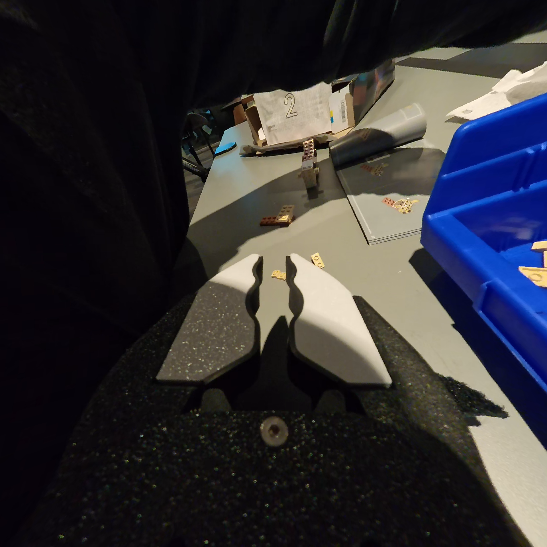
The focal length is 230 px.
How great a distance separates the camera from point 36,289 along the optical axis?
0.12 metres

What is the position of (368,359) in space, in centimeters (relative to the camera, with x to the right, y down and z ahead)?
(2.9, 2.6, 7.0)

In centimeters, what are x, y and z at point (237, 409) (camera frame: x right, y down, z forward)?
(-2.6, 9.7, 16.5)

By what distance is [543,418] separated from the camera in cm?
11.3

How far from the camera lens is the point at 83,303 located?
0.500 feet

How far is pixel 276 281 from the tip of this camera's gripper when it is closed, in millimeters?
95

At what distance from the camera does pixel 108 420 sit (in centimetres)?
5.4

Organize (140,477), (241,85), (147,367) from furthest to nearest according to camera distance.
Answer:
(241,85)
(147,367)
(140,477)

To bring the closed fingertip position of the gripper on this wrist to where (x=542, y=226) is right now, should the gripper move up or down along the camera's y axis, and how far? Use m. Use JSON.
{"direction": "up", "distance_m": 0.024}

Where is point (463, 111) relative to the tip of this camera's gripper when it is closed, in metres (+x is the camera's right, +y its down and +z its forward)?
(0.272, -0.222, 0.184)

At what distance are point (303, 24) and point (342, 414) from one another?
0.27 metres

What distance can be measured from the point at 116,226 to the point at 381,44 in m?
0.26

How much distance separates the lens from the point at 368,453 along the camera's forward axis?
0.05m

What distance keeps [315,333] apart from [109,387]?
61 mm

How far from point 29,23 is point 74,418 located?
215 millimetres

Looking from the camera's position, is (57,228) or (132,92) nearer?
(57,228)

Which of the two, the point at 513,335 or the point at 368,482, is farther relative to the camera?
the point at 513,335

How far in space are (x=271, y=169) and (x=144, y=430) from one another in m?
0.46

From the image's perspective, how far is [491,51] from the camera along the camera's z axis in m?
0.48

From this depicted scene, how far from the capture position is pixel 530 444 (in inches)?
4.28

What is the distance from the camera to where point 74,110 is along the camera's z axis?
127mm

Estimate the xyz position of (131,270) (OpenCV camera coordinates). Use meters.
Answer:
(-0.116, -0.002, 0.187)

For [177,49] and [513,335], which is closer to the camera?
[513,335]

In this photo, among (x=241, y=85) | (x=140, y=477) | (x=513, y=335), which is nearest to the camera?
(x=140, y=477)

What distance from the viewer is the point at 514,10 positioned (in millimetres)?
162

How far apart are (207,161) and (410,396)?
405.8 cm

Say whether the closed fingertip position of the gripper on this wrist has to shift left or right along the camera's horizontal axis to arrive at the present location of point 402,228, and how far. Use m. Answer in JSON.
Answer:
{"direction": "right", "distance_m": 0.126}
